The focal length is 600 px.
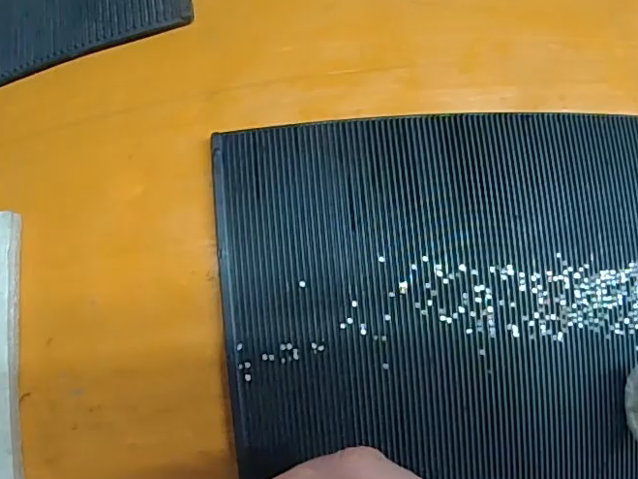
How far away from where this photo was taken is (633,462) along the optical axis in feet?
0.584

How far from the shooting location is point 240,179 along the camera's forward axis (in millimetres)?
198

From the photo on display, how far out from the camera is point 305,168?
19.8 centimetres

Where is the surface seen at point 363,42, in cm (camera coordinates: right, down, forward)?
(1.6, -7.2, 20.9)

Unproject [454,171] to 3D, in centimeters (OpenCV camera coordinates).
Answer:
(4.5, -2.4, 19.8)

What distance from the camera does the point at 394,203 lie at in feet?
0.645

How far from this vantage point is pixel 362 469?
130 millimetres

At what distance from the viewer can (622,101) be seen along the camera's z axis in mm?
204

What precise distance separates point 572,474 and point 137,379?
153 millimetres

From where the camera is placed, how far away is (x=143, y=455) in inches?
7.37

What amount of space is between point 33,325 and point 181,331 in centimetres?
5.7

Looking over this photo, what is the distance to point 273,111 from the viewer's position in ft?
0.674

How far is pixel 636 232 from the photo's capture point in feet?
0.627

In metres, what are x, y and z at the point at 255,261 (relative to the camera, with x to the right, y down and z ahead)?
(-0.021, 0.007, 0.193)
